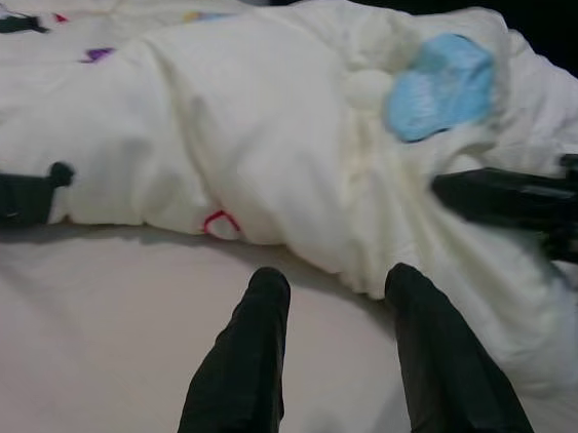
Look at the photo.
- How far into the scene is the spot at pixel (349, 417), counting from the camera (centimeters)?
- Looks like 23.5 cm.
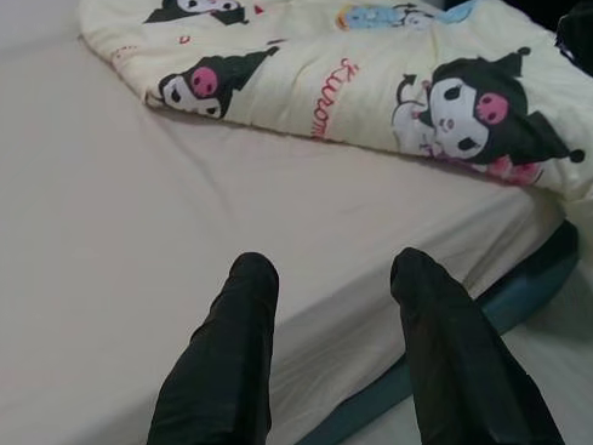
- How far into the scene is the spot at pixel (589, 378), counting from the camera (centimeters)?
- Looks like 90.4 cm.
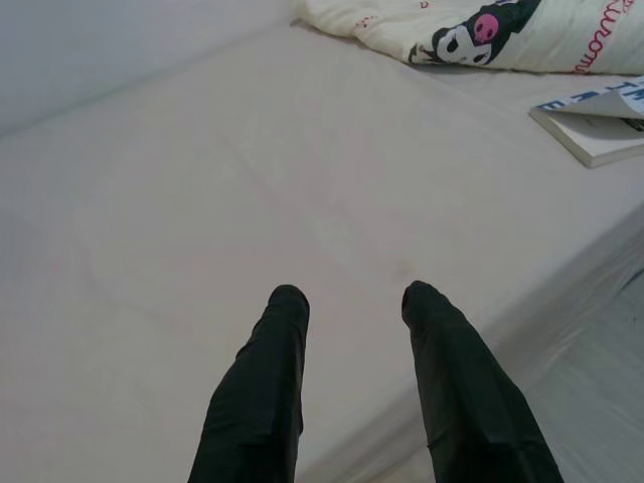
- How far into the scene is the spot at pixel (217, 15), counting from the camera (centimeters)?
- Looks like 88.0 cm.
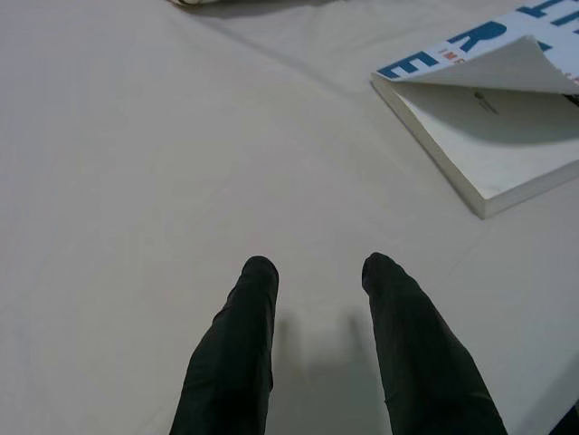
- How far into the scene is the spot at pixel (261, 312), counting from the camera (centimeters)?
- Looks like 7.8 cm.
